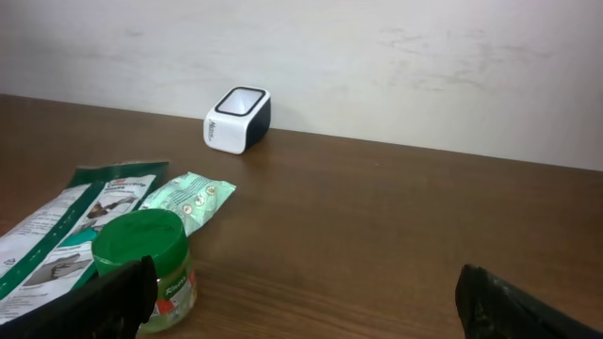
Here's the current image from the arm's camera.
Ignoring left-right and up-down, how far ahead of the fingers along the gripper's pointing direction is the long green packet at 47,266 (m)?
0.150
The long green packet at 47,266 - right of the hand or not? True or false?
False
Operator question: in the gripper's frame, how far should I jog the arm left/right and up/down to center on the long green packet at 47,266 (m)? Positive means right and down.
-0.241, 0.135
